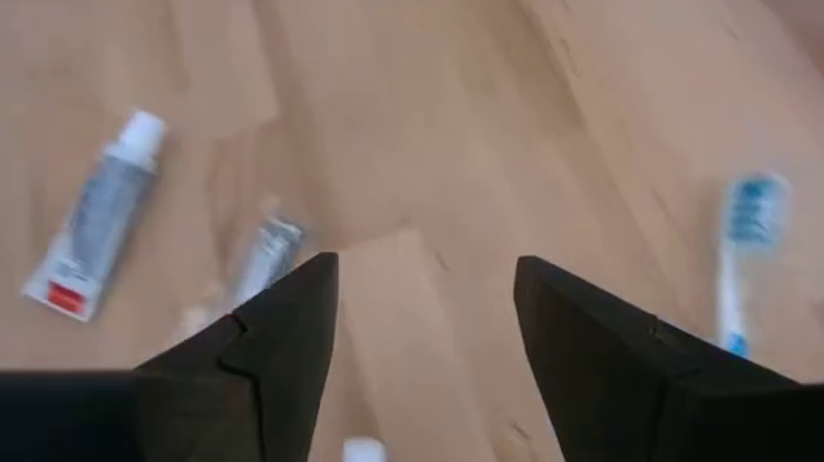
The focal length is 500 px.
[request] Scanning the image right to left, which of the toothpaste tube at (65, 285) or the toothbrush at (753, 217) would the arm reach last?
[reply] the toothpaste tube
[request] To reach the toothpaste tube at (65, 285) from the image centre, should the gripper move away from or towards the image's left edge?
[reply] towards
[request] During a right-to-left gripper sweep in the camera's view, is the toothbrush at (753, 217) reached after or before the gripper's present spot?
[reply] before
